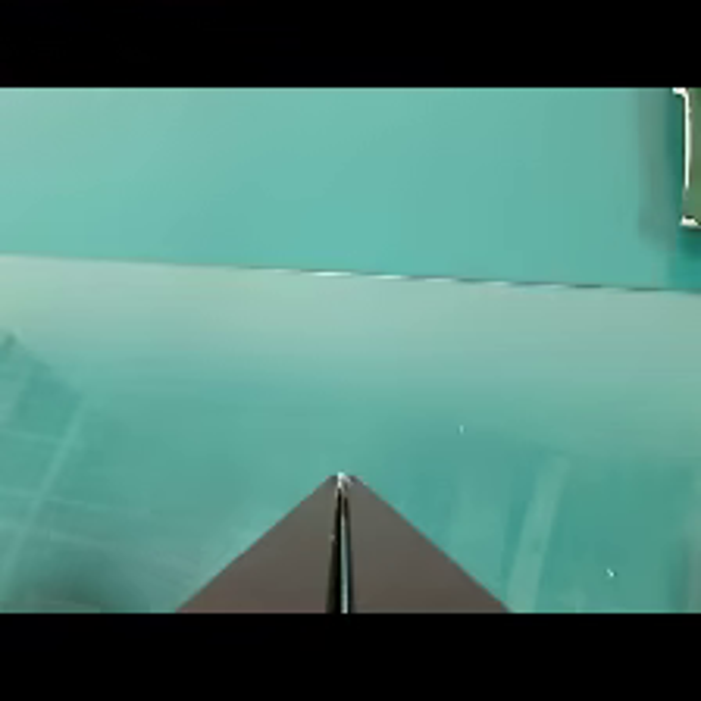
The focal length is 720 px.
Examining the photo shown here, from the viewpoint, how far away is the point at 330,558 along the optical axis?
121 mm

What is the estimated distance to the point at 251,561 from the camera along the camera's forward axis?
4.67 inches

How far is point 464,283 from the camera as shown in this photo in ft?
2.214

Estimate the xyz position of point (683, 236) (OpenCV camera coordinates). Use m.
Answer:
(0.326, -0.132, 0.620)

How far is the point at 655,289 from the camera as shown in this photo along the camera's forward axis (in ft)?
1.991

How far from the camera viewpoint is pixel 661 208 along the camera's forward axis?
2.086 feet

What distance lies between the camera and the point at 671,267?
60.9 centimetres

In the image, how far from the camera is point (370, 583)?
0.128 metres

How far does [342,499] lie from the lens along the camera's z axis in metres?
0.152

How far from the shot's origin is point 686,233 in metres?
0.620
